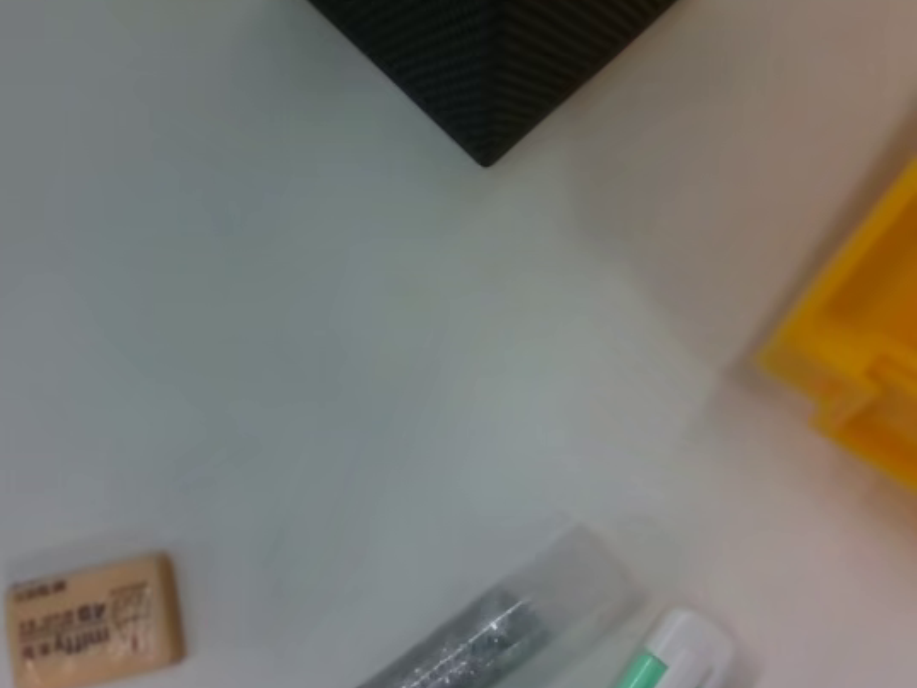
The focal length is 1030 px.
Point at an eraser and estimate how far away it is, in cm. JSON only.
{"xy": [104, 624], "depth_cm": 20.8}
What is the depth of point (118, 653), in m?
0.206
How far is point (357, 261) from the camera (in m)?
0.233
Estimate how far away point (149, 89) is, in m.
0.248
